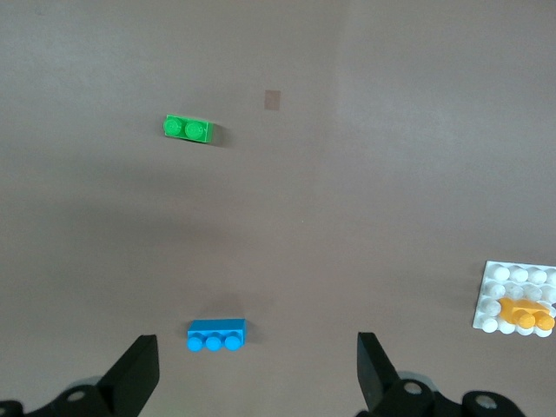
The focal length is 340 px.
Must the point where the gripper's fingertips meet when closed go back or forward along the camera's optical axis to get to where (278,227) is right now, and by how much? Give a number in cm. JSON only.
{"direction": "forward", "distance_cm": 40.7}

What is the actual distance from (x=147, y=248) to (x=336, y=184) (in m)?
0.342

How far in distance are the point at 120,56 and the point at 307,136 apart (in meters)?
0.316

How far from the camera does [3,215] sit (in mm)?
573

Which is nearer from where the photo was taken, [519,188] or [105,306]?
[519,188]

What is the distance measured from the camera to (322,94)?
1.726 feet

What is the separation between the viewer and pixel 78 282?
1.958 ft

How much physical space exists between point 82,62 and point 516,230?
75.8cm

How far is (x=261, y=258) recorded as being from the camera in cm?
58.3

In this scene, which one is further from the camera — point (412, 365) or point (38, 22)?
point (412, 365)

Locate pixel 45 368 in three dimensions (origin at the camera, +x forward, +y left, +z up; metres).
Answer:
(0.634, 0.447, -0.297)

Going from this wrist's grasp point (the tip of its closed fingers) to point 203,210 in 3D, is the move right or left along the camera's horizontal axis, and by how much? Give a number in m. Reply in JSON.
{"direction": "left", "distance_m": 0.119}

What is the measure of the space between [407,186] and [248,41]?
0.342m

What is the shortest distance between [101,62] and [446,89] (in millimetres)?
540

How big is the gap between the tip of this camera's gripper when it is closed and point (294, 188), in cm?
40.7

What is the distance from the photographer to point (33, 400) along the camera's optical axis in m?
0.649

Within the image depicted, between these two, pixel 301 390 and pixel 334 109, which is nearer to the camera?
pixel 334 109

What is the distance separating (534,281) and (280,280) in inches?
17.08

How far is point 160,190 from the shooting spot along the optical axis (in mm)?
561

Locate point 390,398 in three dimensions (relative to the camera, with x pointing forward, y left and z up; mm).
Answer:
(104, -34, -58)

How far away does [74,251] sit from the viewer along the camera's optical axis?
585 millimetres

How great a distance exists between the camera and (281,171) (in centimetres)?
55.2

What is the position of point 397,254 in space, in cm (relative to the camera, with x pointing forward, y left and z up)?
(57.8, -20.1, -7.3)

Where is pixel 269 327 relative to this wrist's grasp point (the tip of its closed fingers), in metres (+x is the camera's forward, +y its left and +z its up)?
(0.446, 0.010, -0.148)

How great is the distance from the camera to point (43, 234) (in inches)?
22.78
